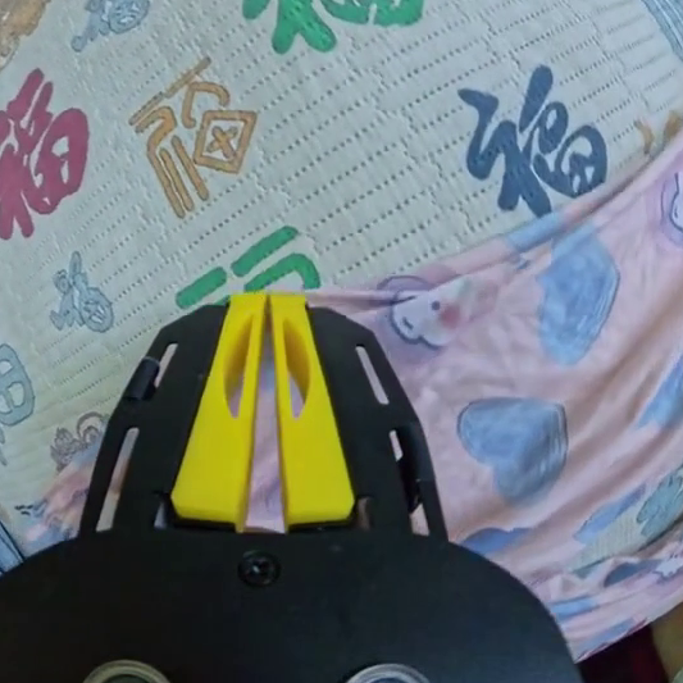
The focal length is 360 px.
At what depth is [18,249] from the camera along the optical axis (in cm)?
21.8

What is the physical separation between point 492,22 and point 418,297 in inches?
7.24

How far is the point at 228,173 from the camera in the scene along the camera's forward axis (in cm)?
19.5

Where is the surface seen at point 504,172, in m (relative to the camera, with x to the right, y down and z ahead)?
(0.099, -0.093, 0.186)

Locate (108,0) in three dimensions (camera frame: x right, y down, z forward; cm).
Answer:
(-17.5, -27.1, 15.8)

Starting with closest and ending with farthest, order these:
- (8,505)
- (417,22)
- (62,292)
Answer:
(417,22)
(62,292)
(8,505)

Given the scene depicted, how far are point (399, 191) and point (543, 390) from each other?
15.3 cm

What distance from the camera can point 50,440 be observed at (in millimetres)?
261

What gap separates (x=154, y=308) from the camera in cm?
22.1

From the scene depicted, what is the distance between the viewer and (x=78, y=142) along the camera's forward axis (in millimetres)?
193

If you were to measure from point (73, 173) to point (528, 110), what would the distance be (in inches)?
12.62

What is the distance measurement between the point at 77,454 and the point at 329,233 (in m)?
0.29

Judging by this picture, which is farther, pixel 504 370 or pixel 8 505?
pixel 8 505

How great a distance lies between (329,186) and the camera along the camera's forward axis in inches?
7.64

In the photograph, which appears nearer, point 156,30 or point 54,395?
point 156,30

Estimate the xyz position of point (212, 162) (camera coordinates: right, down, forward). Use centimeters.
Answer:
(-7.8, -11.1, 19.4)

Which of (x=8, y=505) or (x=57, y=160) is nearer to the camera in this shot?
(x=57, y=160)

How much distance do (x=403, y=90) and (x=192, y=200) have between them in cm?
14.7

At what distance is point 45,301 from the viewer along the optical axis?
22.7cm

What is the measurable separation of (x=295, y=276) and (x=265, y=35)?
158 millimetres

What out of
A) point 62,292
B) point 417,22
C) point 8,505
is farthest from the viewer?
point 8,505

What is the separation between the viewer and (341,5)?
16.2 centimetres

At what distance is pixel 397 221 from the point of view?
0.20 metres
